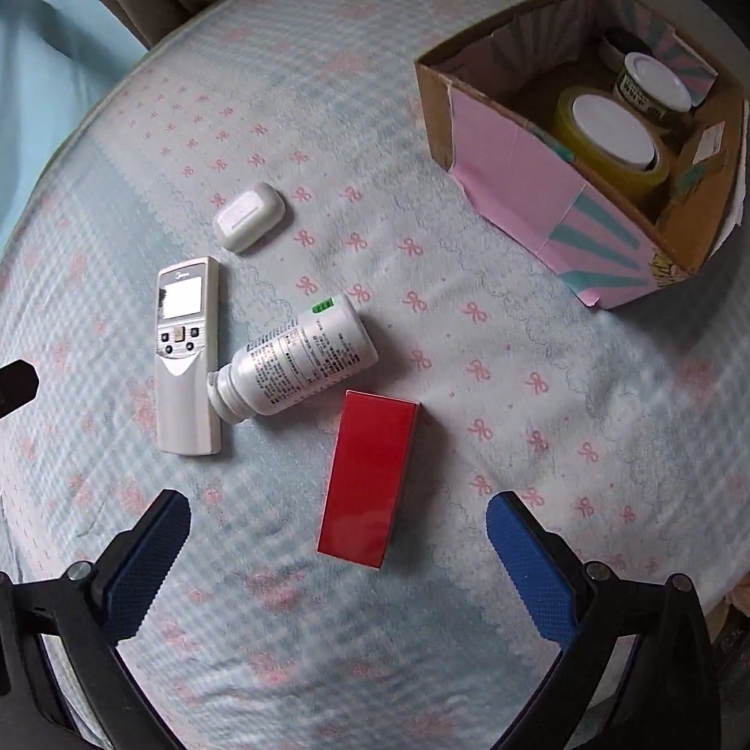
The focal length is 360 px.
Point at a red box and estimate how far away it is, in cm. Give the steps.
Location: (370, 479)
Edges: (330, 473), (401, 486)
Apparent size = sqrt((401 - 330)^2 + (486 - 473)^2) = 72 px
Real size: about 4.1 cm
Distance from the camera = focal length * real size / apparent size = 360 * 4.1 / 72 = 20.5 cm
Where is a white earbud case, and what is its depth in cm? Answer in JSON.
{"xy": [249, 215], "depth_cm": 24.0}
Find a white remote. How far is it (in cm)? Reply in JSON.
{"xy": [186, 355], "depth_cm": 25.5}
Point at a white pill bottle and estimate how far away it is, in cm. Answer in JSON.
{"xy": [297, 361], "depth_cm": 20.3}
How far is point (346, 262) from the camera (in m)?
0.24
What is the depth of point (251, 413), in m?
0.22
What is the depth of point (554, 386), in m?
0.19
